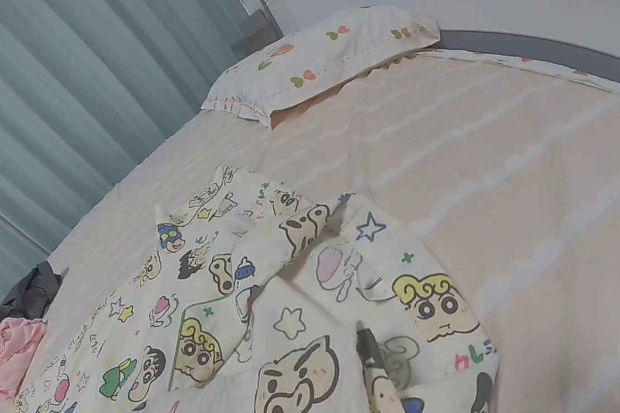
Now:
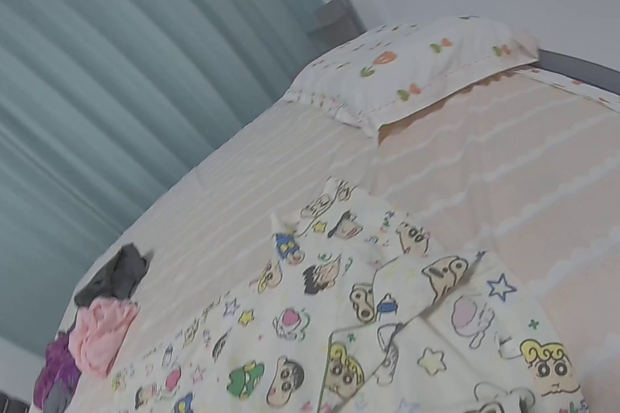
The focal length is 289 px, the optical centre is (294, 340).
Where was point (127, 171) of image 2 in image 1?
[53, 192]
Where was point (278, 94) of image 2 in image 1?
[199, 107]
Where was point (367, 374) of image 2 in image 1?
[226, 351]
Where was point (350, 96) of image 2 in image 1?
[249, 90]
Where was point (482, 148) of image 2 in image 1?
[368, 116]
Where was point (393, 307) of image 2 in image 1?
[250, 270]
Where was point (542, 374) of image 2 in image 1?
[425, 315]
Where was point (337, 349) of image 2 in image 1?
[190, 325]
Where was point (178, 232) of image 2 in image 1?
[90, 246]
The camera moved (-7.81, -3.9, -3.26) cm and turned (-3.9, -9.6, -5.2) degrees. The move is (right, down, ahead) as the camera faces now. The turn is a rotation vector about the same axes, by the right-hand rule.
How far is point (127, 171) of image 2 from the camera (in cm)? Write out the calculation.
Same point in image 1: (53, 192)
Lens distortion: too large to triangulate
Estimated depth ≈ 129.0 cm
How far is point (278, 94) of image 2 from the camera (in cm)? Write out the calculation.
Same point in image 1: (199, 107)
Lens distortion: too large to triangulate
Estimated depth ≈ 119.6 cm
